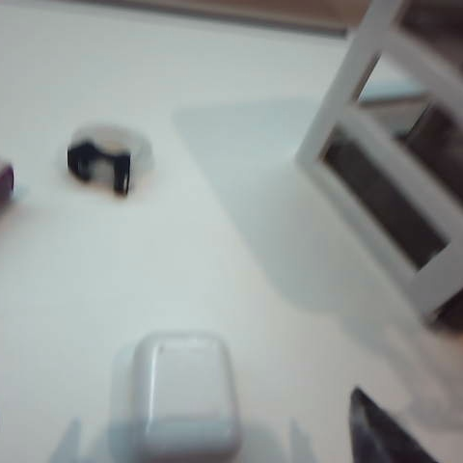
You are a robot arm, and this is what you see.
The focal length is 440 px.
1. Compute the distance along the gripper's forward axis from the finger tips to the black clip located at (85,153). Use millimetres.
Roughly 179 mm.
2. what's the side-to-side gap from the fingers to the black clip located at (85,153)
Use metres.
0.066 m left.
